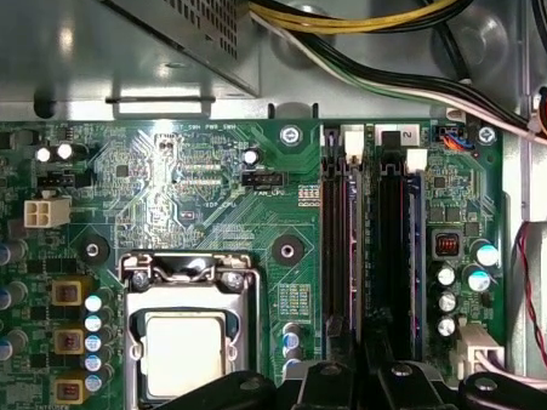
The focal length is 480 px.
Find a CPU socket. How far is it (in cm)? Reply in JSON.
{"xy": [194, 318], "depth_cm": 17.5}
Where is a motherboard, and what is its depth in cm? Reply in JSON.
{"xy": [129, 262], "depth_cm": 18.0}
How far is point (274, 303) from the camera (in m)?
0.180
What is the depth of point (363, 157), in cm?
16.8
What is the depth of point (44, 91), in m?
0.169
